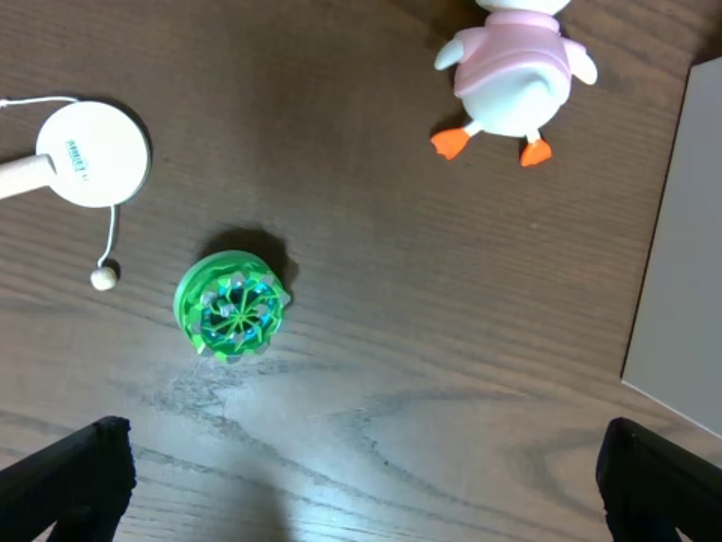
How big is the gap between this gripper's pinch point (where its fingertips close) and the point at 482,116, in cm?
18.8

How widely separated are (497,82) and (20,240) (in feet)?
0.81

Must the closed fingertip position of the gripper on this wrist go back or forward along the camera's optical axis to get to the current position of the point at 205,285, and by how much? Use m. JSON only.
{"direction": "forward", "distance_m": 0.125}

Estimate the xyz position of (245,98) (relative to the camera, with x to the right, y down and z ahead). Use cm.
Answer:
(-5.9, -8.8, 24.8)

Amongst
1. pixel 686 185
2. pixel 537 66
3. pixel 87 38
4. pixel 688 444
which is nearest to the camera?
pixel 537 66

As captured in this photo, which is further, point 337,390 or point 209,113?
point 337,390

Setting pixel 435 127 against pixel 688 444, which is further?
pixel 688 444

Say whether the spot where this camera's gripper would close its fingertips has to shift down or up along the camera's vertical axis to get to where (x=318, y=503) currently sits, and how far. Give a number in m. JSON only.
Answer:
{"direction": "down", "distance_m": 0.102}

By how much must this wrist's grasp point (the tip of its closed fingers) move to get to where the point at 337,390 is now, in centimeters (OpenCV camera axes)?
(-1.2, 3.4, 18.1)

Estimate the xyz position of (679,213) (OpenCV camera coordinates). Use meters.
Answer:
(0.175, -0.032, 0.267)

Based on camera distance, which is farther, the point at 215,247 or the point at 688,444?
the point at 688,444

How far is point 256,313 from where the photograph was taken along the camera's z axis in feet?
0.77

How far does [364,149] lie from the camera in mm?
259

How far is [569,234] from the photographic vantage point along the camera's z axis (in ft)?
0.92

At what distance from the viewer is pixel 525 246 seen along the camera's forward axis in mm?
278

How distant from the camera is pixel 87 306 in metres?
0.25

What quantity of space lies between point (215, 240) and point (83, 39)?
0.376 ft

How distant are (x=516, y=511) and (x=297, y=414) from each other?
0.496 feet

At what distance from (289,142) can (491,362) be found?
16.8 cm

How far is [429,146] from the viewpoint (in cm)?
26.3

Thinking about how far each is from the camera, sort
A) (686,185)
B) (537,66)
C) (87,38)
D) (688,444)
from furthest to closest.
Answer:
(688,444), (686,185), (87,38), (537,66)

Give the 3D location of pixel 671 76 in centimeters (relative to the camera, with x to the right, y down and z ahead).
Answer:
(17.6, -11.0, 27.4)

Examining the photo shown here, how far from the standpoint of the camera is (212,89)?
0.25 metres

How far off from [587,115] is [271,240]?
0.616ft

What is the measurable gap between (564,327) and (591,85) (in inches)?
5.42

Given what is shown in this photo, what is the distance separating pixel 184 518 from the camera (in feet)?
0.90

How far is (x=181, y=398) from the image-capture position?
266mm
